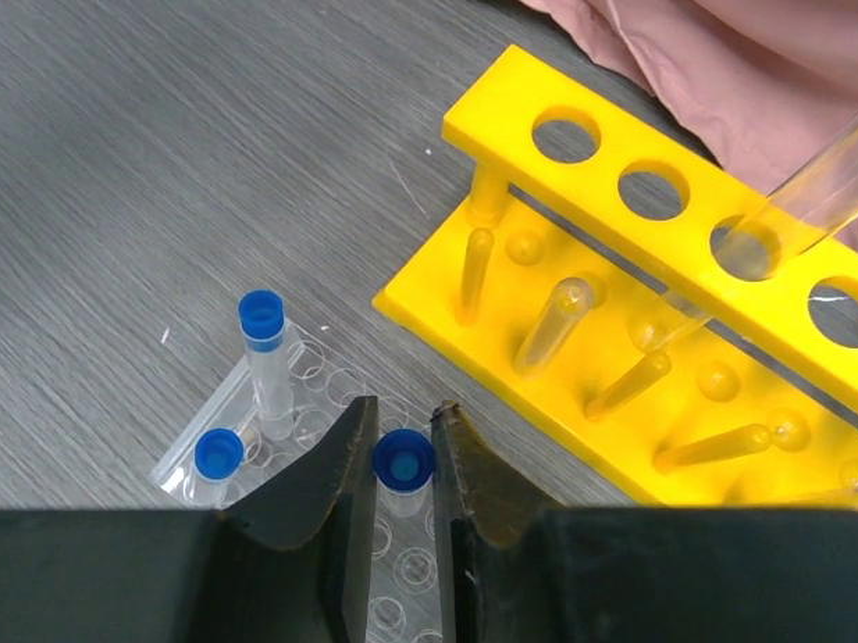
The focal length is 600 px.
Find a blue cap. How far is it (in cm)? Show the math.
Position in the image: (402, 454)
Opposite edges: (403, 429), (403, 492)
Apparent span = 492 − 429 = 63 px
True span ≈ 1.4 cm
Depth = focal length × true span ÷ apparent span = 600 × 1.4 ÷ 63 = 13.3 cm
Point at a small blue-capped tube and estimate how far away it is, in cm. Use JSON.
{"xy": [259, 309], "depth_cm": 17.2}
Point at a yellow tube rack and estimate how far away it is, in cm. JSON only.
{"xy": [743, 443], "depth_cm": 17.1}
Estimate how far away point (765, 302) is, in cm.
16.9
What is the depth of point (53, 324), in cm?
26.3
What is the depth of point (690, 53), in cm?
29.6
